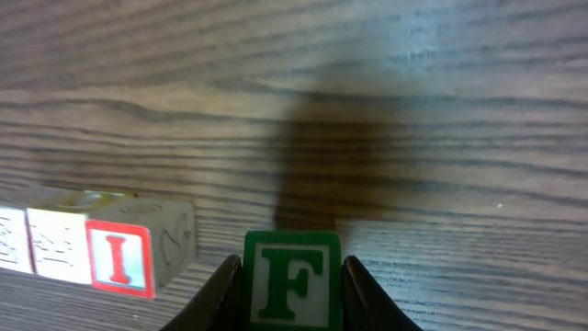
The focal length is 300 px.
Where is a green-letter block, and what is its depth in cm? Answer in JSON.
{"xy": [292, 258], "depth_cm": 9.0}
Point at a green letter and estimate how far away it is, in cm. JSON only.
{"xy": [277, 311], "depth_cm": 8.5}
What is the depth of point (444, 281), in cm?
11.6
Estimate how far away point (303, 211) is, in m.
0.12
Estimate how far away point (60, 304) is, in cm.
16.9
